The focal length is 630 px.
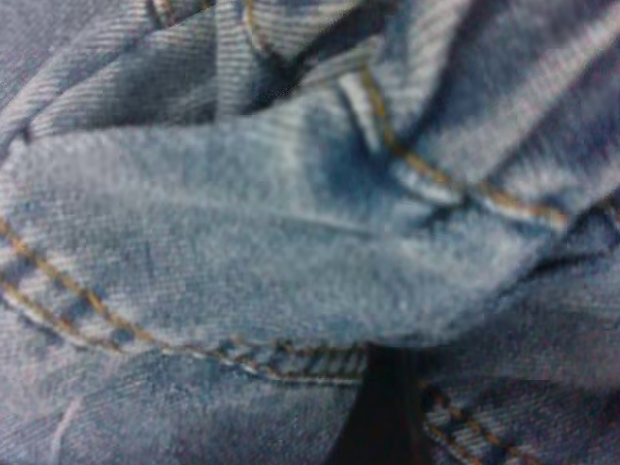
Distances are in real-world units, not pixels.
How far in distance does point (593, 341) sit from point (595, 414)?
14 mm

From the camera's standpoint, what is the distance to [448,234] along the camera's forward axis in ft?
0.323

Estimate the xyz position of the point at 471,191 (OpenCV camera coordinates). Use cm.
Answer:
(2.5, -0.6, 9.8)

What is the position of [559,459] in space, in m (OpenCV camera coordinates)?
(0.043, 0.039, 0.109)

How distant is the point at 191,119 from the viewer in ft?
0.378

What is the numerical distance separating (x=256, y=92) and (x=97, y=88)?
2.7 cm

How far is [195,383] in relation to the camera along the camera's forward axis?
11.5 cm

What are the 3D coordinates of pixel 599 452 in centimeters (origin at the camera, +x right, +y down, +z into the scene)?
(5.0, 3.8, 11.0)

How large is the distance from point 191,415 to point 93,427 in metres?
0.018

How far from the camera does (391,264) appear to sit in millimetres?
100

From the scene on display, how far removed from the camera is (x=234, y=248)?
0.102 meters

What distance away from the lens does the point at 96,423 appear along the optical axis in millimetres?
117

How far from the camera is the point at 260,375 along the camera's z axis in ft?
0.376

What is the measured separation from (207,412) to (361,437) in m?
0.037

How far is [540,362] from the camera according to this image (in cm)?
10.9

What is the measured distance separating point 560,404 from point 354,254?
4.6 cm

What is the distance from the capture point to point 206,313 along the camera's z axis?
0.353 feet
